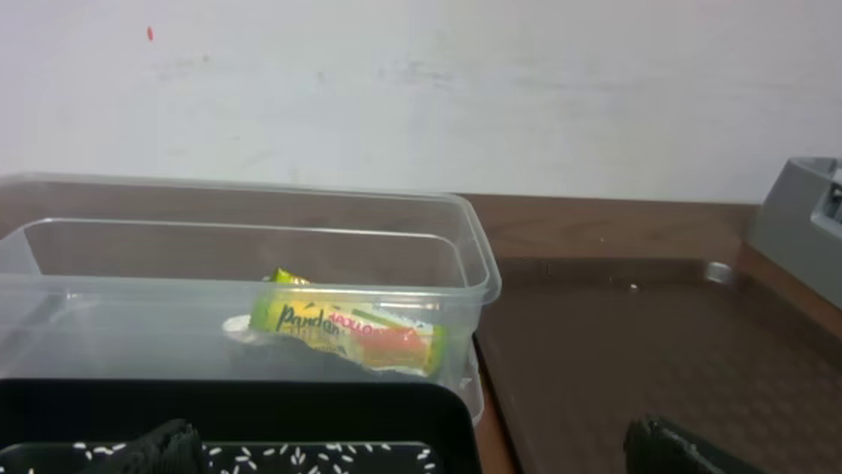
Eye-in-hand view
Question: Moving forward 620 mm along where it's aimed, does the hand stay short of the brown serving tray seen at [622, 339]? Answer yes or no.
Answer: no

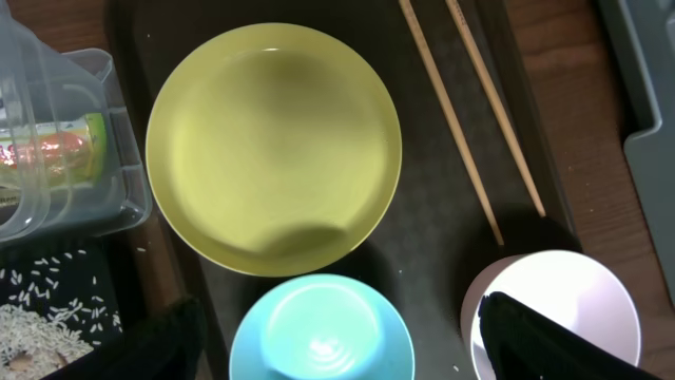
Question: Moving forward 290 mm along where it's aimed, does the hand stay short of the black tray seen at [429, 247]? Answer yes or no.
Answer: no

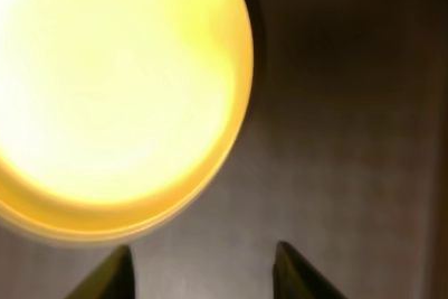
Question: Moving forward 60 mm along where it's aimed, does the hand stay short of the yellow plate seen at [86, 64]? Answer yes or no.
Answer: yes

